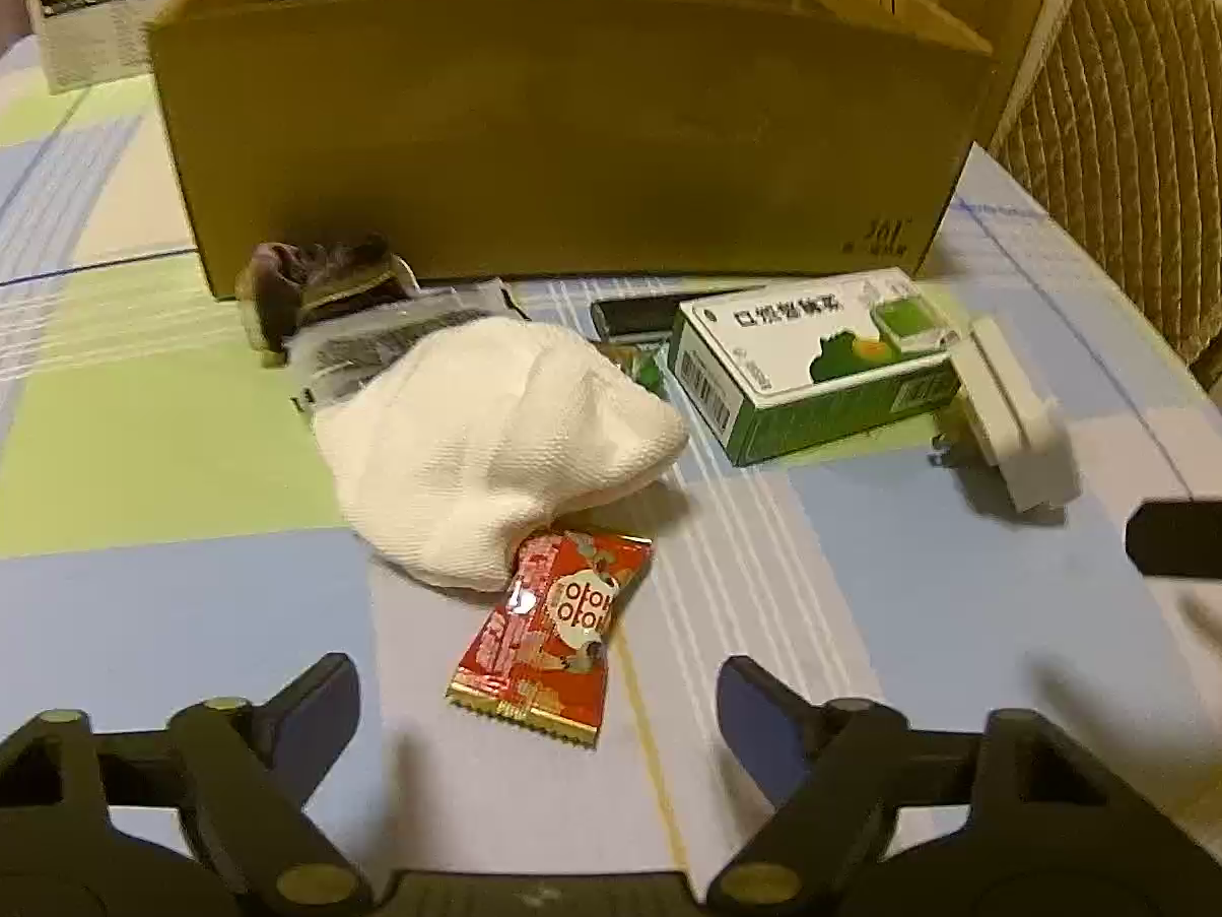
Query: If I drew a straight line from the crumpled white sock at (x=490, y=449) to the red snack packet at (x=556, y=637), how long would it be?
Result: About 5.5 centimetres.
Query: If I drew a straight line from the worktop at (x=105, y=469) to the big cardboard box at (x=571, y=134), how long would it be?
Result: About 21.1 centimetres.
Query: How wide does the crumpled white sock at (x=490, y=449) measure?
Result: About 8.9 centimetres across.
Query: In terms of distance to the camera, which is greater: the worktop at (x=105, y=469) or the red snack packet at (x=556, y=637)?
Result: The worktop, I'd say.
